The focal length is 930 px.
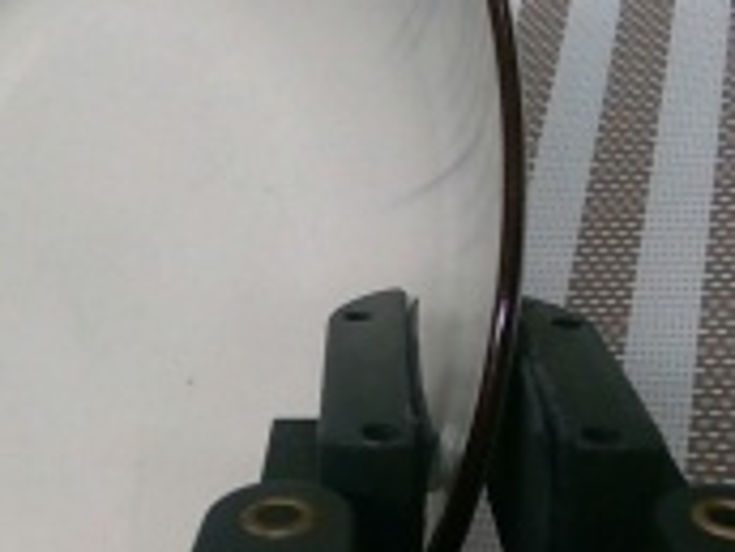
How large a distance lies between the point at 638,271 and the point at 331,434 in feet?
0.322

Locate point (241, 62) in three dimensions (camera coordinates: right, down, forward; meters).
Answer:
(-0.020, -0.034, 0.154)

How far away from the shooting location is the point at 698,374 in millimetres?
144

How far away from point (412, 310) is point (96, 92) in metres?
0.093

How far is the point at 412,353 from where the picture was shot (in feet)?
0.302

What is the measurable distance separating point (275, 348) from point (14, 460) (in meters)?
0.063

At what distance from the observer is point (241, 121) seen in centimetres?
15.4

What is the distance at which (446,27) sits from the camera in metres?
0.109

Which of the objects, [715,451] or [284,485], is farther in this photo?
[715,451]

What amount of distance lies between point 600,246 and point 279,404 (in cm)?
6.5

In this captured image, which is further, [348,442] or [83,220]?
[83,220]

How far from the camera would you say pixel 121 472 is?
16.0cm

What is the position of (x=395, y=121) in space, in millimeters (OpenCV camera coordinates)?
(4, -20, 123)

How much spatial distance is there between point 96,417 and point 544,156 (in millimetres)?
98

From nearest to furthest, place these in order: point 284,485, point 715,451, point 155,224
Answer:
point 284,485, point 715,451, point 155,224

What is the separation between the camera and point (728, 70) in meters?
0.181

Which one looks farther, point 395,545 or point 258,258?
point 258,258

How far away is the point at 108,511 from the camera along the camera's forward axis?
0.159 m

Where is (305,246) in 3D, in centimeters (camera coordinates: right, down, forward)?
(-0.9, -0.4, 14.1)

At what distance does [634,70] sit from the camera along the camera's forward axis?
0.190 metres

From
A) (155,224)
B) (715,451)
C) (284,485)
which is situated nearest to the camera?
(284,485)

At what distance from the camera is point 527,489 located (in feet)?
0.270

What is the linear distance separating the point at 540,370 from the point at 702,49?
12.4 cm
